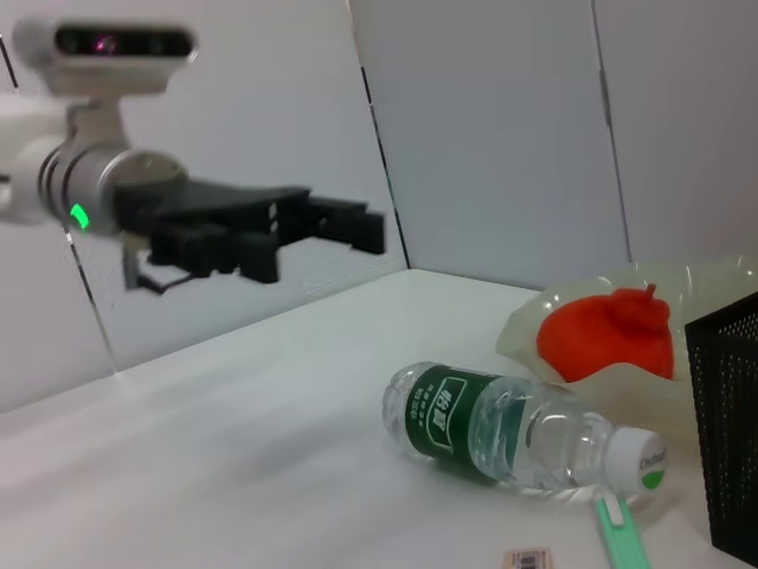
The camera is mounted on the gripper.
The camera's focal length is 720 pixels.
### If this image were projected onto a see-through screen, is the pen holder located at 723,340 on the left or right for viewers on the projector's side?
right

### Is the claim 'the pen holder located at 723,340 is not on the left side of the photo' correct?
yes

